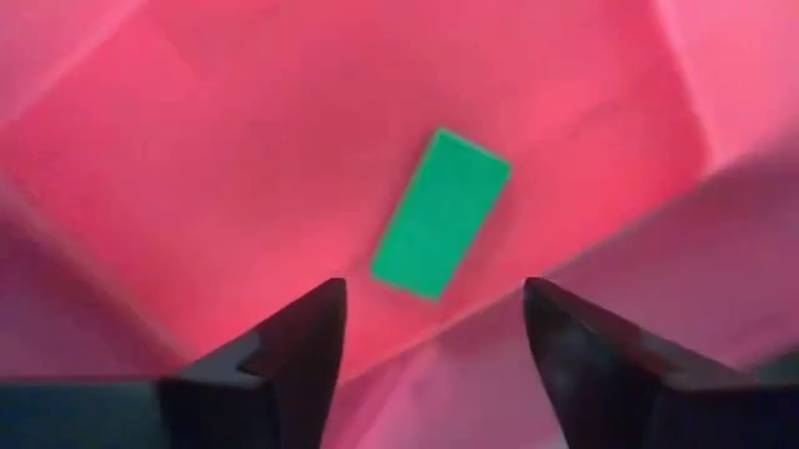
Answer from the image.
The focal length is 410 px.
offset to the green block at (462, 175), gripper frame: right by 1.2 centimeters, up by 2.3 centimeters and forward by 5.1 centimeters
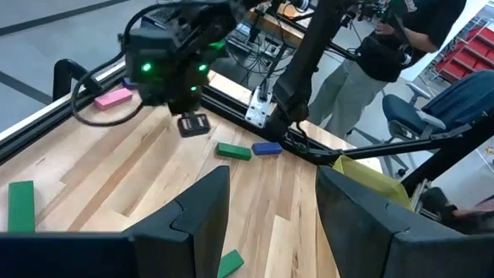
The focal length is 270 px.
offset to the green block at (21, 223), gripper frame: left by 28.2 centimeters, down by 15.6 centimeters and forward by 16.7 centimeters
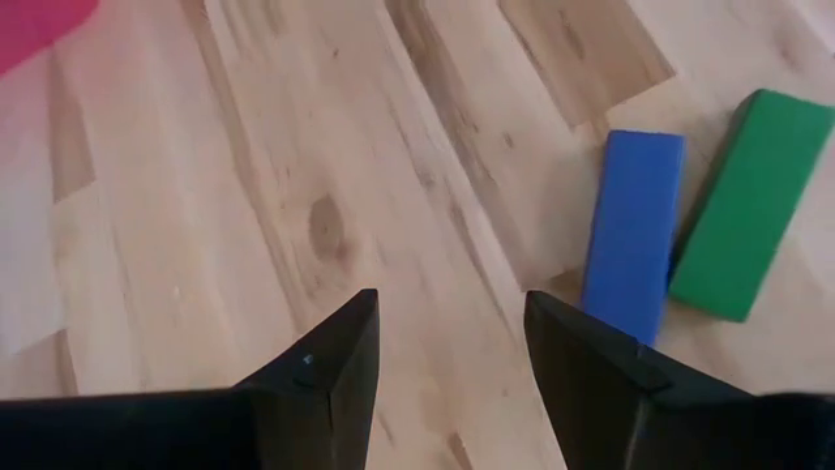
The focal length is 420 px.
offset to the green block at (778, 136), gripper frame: right by 10.1 centimeters, up by 3.8 centimeters and forward by 4.0 centimeters
